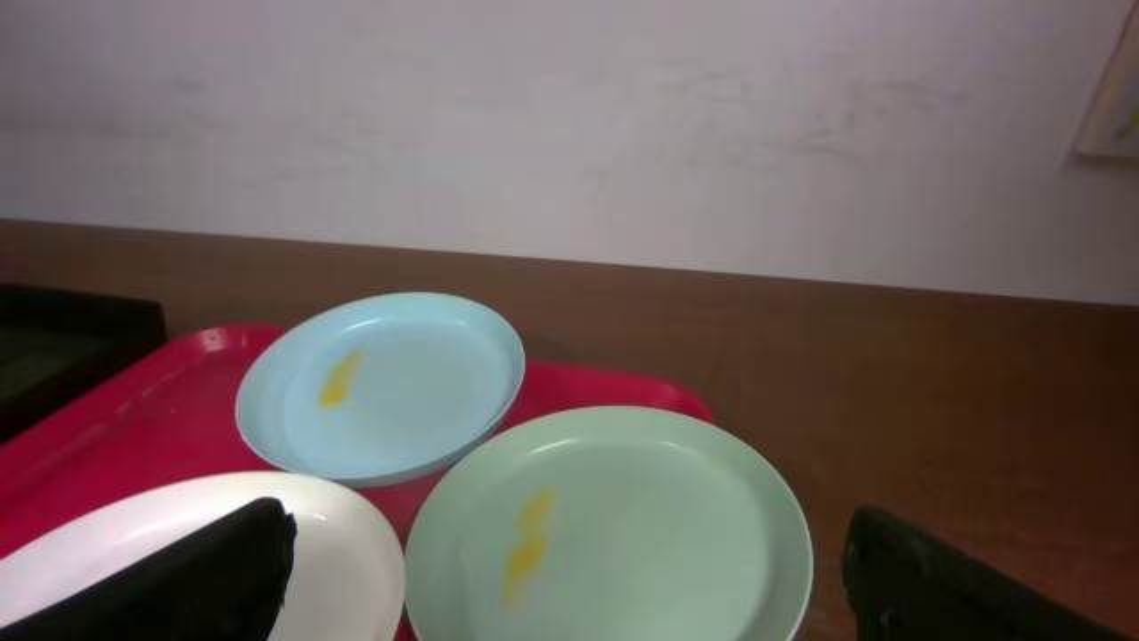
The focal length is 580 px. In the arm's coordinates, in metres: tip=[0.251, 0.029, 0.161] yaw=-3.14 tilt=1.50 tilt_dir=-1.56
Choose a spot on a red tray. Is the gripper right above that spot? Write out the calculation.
Red tray: pixel (145, 435)
Spot straight below the gripper: below the image
Error right in the image ≈ -0.276 m
Error up in the image ≈ 0.222 m
Image right, in the arm's axes = (cos(yaw), sin(yaw)) = (cos(-3.14), sin(-3.14)) = (-1.000, -0.002)
Image up, in the arm's axes = (-sin(yaw), cos(yaw)) = (0.002, -1.000)
Move = error right * image right + error up * image up = -0.276 * (-1.000, -0.002) + 0.222 * (0.002, -1.000) = (0.276, -0.221) m
Goal = tip + move = (0.251, 0.029) + (0.276, -0.221) = (0.527, -0.192) m
Distance to move = sqrt(0.276^2 + (-0.221)^2) = 0.354 m
Lined up (within 0.02 m)? 0.354 >= 0.02, so no
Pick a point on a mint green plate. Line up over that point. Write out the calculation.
Mint green plate: pixel (611, 527)
Spot straight below the gripper: below the image
Error right in the image ≈ 0.023 m
Error up in the image ≈ 0.144 m
Image right, in the arm's axes = (cos(yaw), sin(yaw)) = (cos(-3.14), sin(-3.14)) = (-1.000, -0.002)
Image up, in the arm's axes = (-sin(yaw), cos(yaw)) = (0.002, -1.000)
Move = error right * image right + error up * image up = 0.023 * (-1.000, -0.002) + 0.144 * (0.002, -1.000) = (-0.023, -0.144) m
Goal = tip + move = (0.251, 0.029) + (-0.023, -0.144) = (0.228, -0.115) m
Distance to move = sqrt((-0.023)^2 + (-0.144)^2) = 0.146 m
Lined up already (within 0.02 m)? 0.146 >= 0.02, so no
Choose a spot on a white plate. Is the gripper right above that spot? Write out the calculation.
White plate: pixel (346, 581)
Spot straight below the gripper: below the image
Error right in the image ≈ -0.105 m
Error up in the image ≈ 0.113 m
Image right, in the arm's axes = (cos(yaw), sin(yaw)) = (cos(-3.14), sin(-3.14)) = (-1.000, -0.002)
Image up, in the arm's axes = (-sin(yaw), cos(yaw)) = (0.002, -1.000)
Move = error right * image right + error up * image up = -0.105 * (-1.000, -0.002) + 0.113 * (0.002, -1.000) = (0.105, -0.113) m
Goal = tip + move = (0.251, 0.029) + (0.105, -0.113) = (0.356, -0.084) m
Distance to move = sqrt(0.105^2 + (-0.113)^2) = 0.154 m
Lined up (within 0.02 m)? 0.154 >= 0.02, so no
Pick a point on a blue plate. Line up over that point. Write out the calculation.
Blue plate: pixel (378, 392)
Spot straight below the gripper: below the image
Error right in the image ≈ -0.132 m
Error up in the image ≈ 0.259 m
Image right, in the arm's axes = (cos(yaw), sin(yaw)) = (cos(-3.14), sin(-3.14)) = (-1.000, -0.002)
Image up, in the arm's axes = (-sin(yaw), cos(yaw)) = (0.002, -1.000)
Move = error right * image right + error up * image up = -0.132 * (-1.000, -0.002) + 0.259 * (0.002, -1.000) = (0.133, -0.259) m
Goal = tip + move = (0.251, 0.029) + (0.133, -0.259) = (0.384, -0.230) m
Distance to move = sqrt(0.133^2 + (-0.259)^2) = 0.291 m
Lined up already (within 0.02 m)? 0.291 >= 0.02, so no
